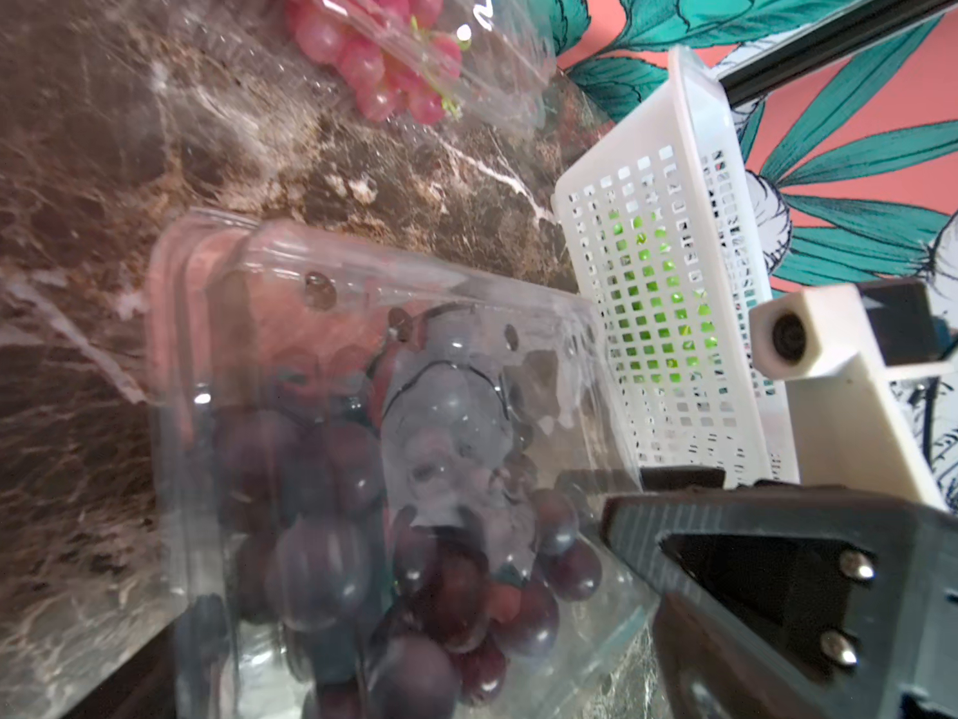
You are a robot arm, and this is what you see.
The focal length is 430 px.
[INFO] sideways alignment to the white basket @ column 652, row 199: 14 centimeters right
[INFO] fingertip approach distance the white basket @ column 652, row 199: 23 centimeters
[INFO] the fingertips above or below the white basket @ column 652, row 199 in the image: below
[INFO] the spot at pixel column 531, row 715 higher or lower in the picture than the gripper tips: lower
